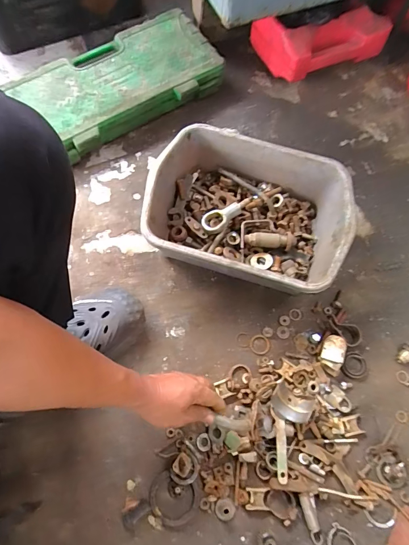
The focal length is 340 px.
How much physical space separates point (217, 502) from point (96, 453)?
0.197 metres

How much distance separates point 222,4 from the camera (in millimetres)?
585

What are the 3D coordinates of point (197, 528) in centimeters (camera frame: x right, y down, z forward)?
(-1.0, 37.4, 50.4)

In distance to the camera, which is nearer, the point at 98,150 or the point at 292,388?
the point at 292,388

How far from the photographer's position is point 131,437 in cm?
54.5

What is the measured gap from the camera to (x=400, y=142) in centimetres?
73.1

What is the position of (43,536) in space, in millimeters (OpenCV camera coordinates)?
(-231, 378, 493)

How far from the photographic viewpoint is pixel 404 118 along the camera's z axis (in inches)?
29.43

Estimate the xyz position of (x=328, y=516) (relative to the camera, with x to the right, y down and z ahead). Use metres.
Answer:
(0.184, 0.364, 0.513)

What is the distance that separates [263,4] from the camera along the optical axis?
1.917 ft

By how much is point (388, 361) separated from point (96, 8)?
3.124 feet

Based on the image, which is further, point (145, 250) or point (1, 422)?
point (145, 250)

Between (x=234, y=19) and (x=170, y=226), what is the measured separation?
374 mm

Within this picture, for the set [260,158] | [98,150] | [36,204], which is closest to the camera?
[36,204]

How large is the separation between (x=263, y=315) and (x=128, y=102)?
0.500 meters

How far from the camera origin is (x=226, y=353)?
0.599m

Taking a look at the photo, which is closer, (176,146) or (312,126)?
(176,146)

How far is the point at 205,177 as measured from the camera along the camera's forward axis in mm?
693

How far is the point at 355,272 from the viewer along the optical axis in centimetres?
64.6

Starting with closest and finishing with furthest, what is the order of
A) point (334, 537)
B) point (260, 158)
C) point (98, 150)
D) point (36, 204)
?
point (36, 204), point (334, 537), point (260, 158), point (98, 150)

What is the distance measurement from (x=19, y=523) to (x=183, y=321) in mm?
378

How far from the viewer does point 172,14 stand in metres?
0.742

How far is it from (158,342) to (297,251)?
0.299 meters
